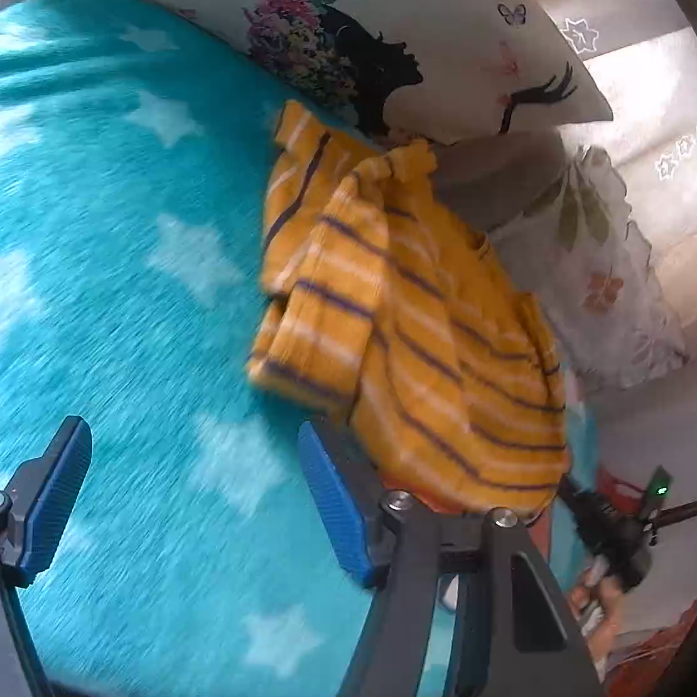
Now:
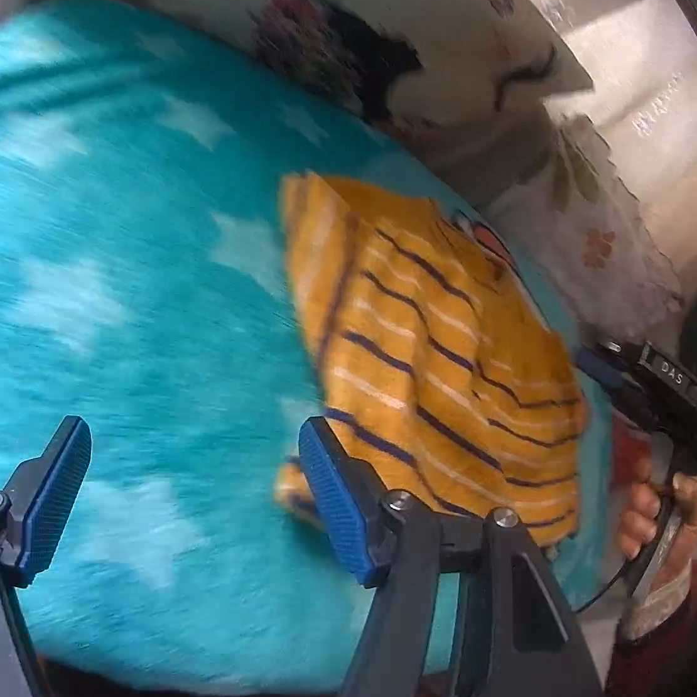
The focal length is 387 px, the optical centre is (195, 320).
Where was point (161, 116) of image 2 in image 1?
[128, 111]
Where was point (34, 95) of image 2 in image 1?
[3, 85]
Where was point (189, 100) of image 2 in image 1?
[162, 96]
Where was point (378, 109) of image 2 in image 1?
[375, 122]
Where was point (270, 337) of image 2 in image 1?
[190, 349]
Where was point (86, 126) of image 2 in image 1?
[48, 118]
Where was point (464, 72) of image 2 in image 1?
[467, 88]
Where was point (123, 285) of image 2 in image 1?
[47, 281]
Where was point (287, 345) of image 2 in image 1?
[211, 360]
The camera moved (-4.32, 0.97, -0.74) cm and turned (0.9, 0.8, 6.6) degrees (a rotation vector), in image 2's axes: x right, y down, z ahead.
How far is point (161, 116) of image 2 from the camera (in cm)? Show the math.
Same point in image 1: (128, 111)
Lens distortion: too large to triangulate
Depth ≈ 24.8 cm
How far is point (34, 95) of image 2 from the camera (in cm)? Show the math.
Same point in image 1: (3, 85)
Lens distortion: too large to triangulate
Depth ≈ 21.6 cm
